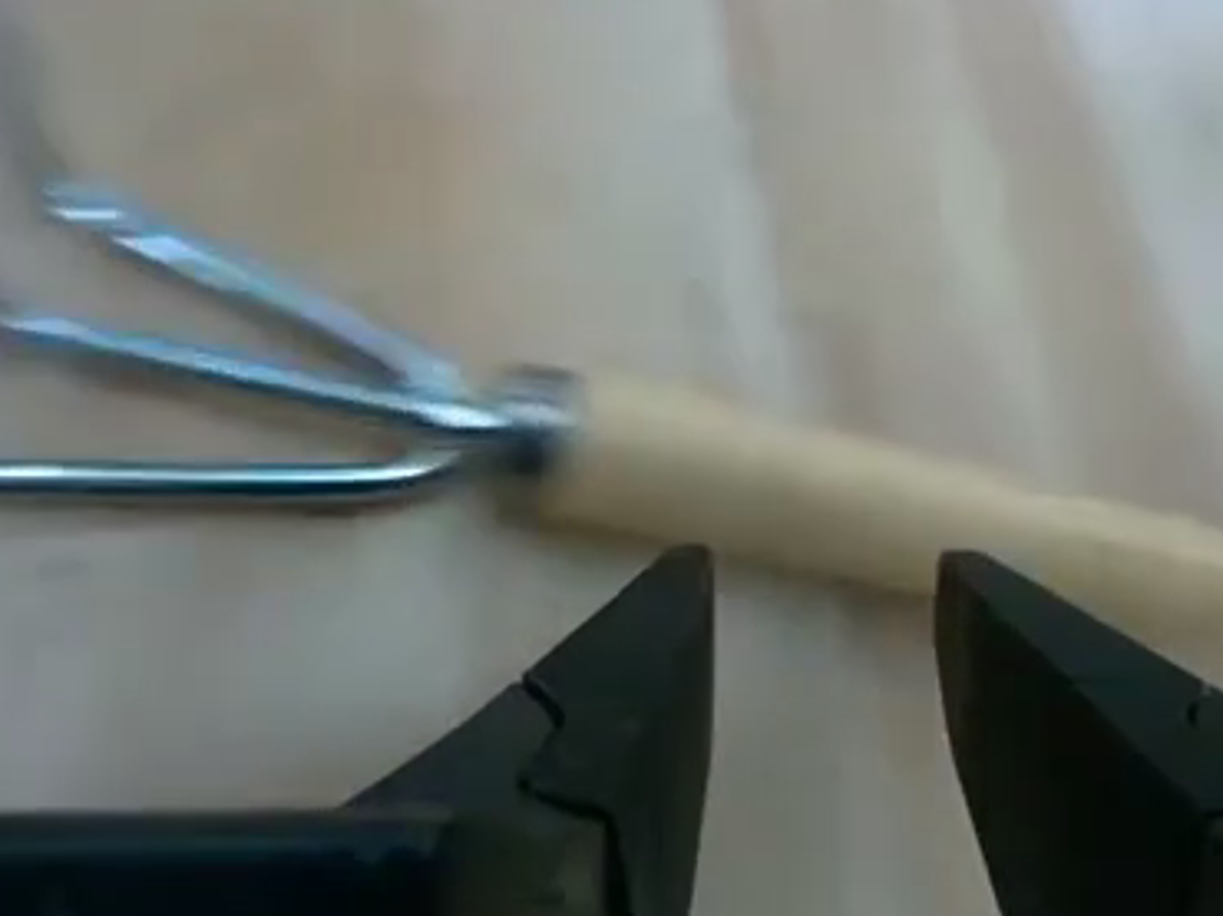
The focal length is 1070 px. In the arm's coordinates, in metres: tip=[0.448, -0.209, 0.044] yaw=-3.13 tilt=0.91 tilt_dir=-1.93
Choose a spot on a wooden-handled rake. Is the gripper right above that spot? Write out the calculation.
Wooden-handled rake: at (821, 504)
Going straight down, the gripper lands at: (751, 639)
Error right in the image: about 0.004 m
Error up in the image: about 0.014 m
Image right, in the arm's axes = (cos(yaw), sin(yaw)) = (cos(-3.13), sin(-3.13)) = (-1.000, -0.012)
Image up, in the arm's axes = (-sin(yaw), cos(yaw)) = (0.012, -1.000)
Move = error right * image right + error up * image up = 0.004 * (-1.000, -0.012) + 0.014 * (0.012, -1.000) = (-0.004, -0.014) m
New position = tip + move = (0.448, -0.209) + (-0.004, -0.014) = (0.444, -0.223) m
Length of the move = sqrt((-0.004)^2 + (-0.014)^2) = 0.015 m
Lined up (within 0.02 m)? 0.015 < 0.02, so yes
